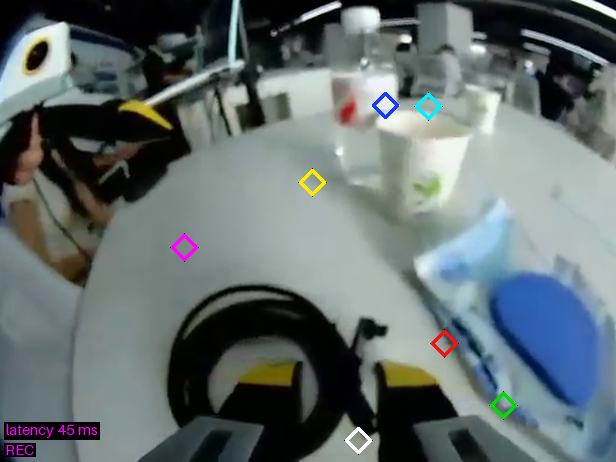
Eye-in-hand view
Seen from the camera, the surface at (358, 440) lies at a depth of 8.5 centimeters.
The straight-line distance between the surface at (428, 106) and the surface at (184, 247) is 58.6 centimeters.
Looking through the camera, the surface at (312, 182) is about 26.5 centimeters away.
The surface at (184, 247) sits 22.0 centimeters from the camera.
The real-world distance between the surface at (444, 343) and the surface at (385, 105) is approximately 19.1 centimeters.
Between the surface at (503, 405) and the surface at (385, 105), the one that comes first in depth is the surface at (503, 405).
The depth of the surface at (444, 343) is 11.4 centimeters.
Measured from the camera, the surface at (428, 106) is 49.6 centimeters away.
